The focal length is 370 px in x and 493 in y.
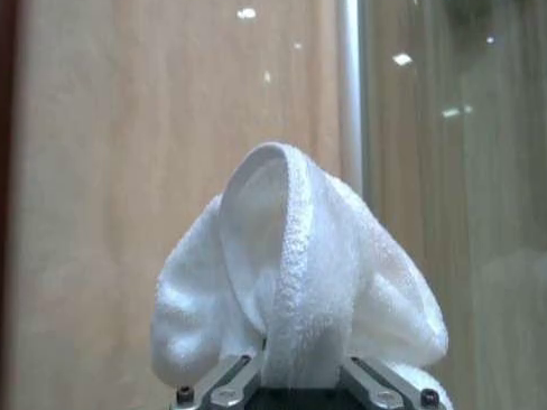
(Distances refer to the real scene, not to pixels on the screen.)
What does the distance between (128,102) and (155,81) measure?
0.04 m

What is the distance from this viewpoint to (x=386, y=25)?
683mm

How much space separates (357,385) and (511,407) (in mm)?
464

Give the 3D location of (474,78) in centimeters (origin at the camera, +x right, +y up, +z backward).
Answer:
(30.8, 14.5, -56.7)

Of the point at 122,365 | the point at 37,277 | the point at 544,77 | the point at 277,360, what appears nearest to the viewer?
the point at 277,360

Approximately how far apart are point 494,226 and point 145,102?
1.596ft

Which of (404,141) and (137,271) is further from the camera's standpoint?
(404,141)

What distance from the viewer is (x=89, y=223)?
1.127ft

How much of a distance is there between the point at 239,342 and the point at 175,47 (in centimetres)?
30.9

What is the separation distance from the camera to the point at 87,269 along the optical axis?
0.34 meters

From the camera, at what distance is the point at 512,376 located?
19.36 inches

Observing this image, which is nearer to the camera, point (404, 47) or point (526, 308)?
point (526, 308)

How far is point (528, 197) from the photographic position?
503mm

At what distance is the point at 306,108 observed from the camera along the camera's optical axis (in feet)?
2.00

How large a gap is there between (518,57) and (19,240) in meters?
0.63

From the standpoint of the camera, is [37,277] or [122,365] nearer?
[37,277]

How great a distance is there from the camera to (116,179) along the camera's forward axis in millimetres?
366

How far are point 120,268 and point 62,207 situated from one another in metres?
0.07

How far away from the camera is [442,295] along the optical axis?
562 millimetres

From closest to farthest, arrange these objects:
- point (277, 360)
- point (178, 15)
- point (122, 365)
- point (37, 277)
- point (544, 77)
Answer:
point (277, 360), point (37, 277), point (122, 365), point (178, 15), point (544, 77)

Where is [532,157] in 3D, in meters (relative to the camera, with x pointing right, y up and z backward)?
(0.357, 0.049, -0.504)

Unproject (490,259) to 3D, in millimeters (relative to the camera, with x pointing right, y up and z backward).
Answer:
(313, -59, -525)

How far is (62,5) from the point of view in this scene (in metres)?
0.35
